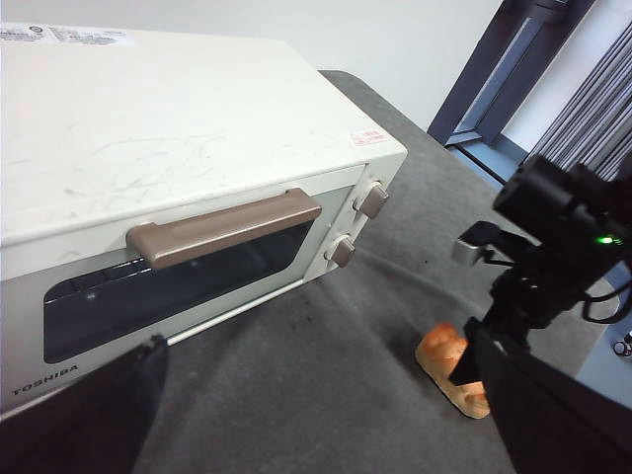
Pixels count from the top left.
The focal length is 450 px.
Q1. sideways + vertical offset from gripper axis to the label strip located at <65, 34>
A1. Left: 19.8 centimeters; up: 9.7 centimeters.

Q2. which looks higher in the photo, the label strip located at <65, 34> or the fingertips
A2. The label strip located at <65, 34>.

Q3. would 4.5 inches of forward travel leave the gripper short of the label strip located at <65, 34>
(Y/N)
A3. Y.

